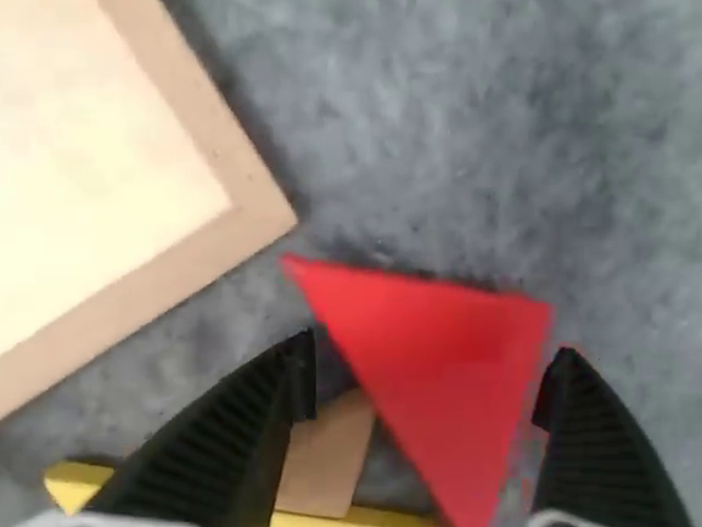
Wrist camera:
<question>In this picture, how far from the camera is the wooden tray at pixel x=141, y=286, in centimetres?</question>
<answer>11.0 centimetres.</answer>
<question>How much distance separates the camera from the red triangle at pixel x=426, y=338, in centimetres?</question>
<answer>12.2 centimetres.</answer>
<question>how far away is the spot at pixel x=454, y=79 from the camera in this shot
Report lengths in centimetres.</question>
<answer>12.6 centimetres.</answer>
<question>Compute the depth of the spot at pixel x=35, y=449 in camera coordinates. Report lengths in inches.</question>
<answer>4.7 inches.</answer>
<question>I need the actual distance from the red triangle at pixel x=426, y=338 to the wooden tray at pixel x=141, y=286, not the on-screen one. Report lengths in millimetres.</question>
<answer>61 millimetres.</answer>
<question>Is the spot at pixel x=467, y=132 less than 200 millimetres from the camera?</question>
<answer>Yes.</answer>
